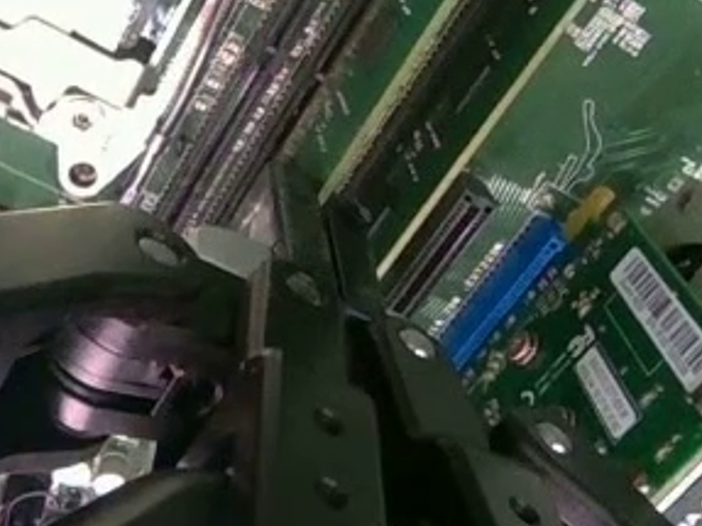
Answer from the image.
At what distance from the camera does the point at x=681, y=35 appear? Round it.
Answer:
Approximately 7 in.
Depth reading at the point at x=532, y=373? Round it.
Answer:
Close to 7 in.
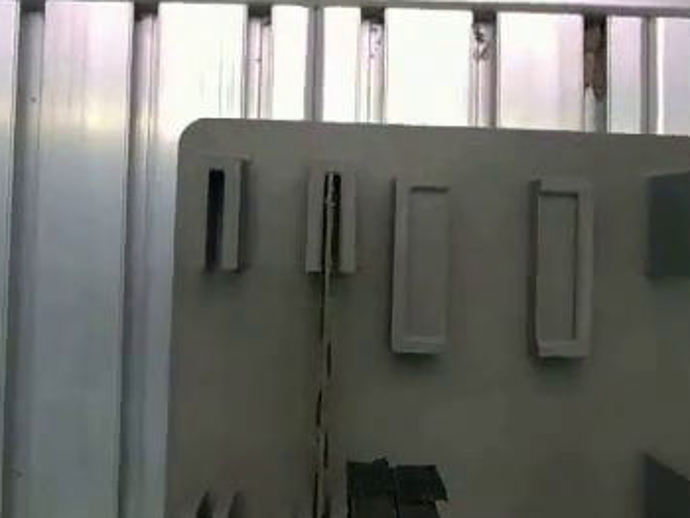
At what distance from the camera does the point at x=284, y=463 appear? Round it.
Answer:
Approximately 11 in.
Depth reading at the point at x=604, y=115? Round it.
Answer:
Close to 11 in.
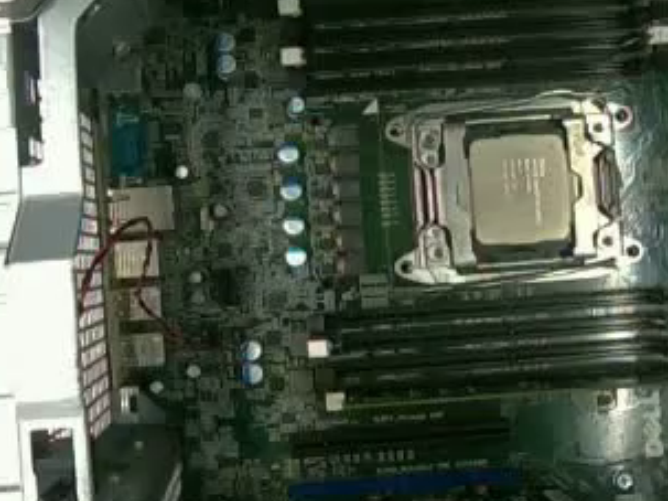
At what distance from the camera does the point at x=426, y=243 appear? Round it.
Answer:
Approximately 14 in.
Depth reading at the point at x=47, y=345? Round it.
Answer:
Close to 8 in.
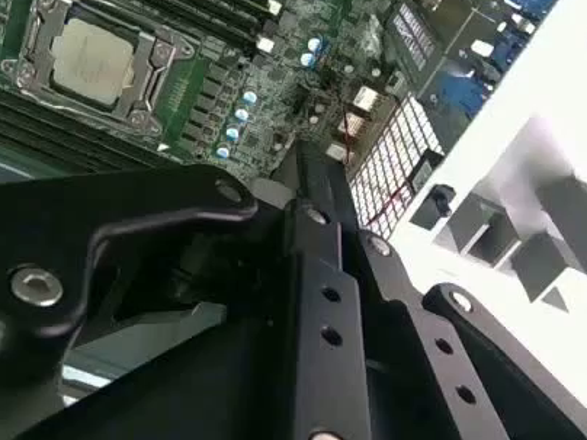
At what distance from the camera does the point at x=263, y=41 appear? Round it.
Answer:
Approximately 12 in.
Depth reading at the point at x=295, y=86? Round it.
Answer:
Close to 14 in.
